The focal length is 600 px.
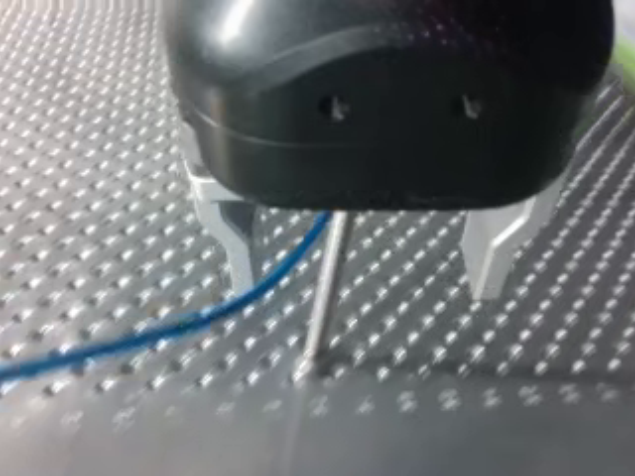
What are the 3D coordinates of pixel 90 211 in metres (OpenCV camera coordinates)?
(-0.127, -0.015, 0.339)

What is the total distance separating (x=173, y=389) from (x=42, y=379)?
54mm

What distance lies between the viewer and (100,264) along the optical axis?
0.305 m

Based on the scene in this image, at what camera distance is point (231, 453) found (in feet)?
0.776

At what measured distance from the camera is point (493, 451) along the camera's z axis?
0.252 metres

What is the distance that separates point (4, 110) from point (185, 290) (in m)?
0.204

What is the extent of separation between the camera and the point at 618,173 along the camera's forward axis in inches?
17.37

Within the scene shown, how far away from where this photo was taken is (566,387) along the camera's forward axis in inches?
11.16

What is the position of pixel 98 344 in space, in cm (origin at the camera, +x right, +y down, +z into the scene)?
(-9.7, 4.7, 26.6)

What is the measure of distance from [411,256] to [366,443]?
12.4 centimetres

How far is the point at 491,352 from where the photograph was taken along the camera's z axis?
0.294 m

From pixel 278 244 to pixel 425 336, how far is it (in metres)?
0.095

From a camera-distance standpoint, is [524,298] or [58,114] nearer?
[524,298]

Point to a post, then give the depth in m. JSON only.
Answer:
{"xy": [324, 298], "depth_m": 0.247}

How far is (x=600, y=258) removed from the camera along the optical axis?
0.361m

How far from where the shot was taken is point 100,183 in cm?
35.6

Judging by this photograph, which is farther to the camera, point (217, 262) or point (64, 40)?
point (64, 40)

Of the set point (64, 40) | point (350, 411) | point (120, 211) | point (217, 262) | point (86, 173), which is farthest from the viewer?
point (64, 40)
